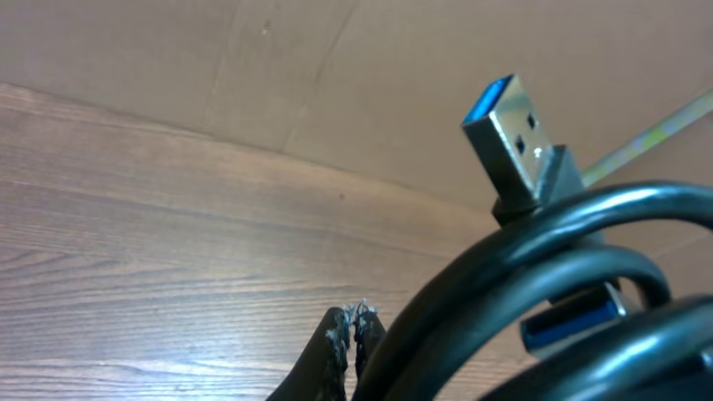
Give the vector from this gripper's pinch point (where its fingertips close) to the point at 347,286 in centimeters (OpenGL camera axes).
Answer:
(-1.7, -10.9, -50.5)

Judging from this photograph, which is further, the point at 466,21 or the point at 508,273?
the point at 466,21

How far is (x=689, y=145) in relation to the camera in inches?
29.42

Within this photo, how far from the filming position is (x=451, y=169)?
0.803m

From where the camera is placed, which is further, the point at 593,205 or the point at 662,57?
the point at 662,57

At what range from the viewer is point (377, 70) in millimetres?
584

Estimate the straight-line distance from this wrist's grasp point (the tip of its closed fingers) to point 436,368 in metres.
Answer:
0.038

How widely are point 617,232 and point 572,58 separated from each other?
0.453 m

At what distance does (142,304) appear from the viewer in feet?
1.453

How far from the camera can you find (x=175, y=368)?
0.422 m

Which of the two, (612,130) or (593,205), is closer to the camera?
(593,205)

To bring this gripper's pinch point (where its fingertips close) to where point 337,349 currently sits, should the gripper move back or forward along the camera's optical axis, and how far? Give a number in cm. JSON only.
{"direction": "back", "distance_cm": 2.4}

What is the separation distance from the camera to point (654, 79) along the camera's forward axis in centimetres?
66.6

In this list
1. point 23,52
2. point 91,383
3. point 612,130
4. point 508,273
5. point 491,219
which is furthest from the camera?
point 491,219

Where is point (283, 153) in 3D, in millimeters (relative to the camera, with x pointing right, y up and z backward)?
(-144, 93, -703)

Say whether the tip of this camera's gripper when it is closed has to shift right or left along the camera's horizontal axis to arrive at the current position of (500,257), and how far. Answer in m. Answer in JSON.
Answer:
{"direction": "right", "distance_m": 0.027}

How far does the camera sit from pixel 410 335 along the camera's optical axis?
65 mm

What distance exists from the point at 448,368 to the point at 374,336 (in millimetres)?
20

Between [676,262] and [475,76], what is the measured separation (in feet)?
1.857

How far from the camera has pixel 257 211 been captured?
23.68 inches

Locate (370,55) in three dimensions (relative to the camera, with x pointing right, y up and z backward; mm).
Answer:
(19, 225, -559)

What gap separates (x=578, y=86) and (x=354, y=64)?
0.417 meters

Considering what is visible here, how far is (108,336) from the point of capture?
0.409 meters

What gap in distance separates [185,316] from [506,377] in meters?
0.553

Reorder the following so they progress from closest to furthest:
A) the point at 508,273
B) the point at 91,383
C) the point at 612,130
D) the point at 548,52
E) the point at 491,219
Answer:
1. the point at 508,273
2. the point at 91,383
3. the point at 548,52
4. the point at 612,130
5. the point at 491,219

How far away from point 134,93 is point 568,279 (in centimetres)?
65.2

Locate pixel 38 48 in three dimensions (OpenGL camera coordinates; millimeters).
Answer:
(-434, 207, -488)
